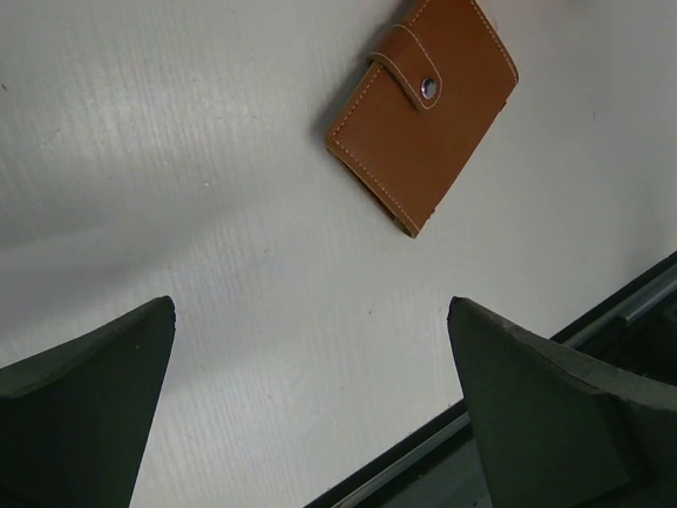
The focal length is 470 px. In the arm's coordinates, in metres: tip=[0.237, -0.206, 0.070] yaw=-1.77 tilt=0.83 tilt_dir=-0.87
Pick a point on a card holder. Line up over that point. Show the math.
Card holder: at (441, 76)
Where the gripper would land: (227, 263)
Error right in the picture ≈ 0.102 m
Error up in the picture ≈ 0.080 m
Picture right, in the arm's axes = (cos(yaw), sin(yaw)) = (cos(-1.77), sin(-1.77)) = (-0.198, -0.980)
Picture up, in the arm's axes = (-sin(yaw), cos(yaw)) = (0.980, -0.198)
Move = error right × picture right + error up × picture up = 0.102 × (-0.198, -0.980) + 0.080 × (0.980, -0.198) = (0.058, -0.116) m
Goal = tip + move = (0.237, -0.206) + (0.058, -0.116) = (0.295, -0.322) m
Distance to move = √(0.058² + (-0.116)²) = 0.130 m
Lined up before the move (within 0.02 m)? 0.130 ≥ 0.02, so no
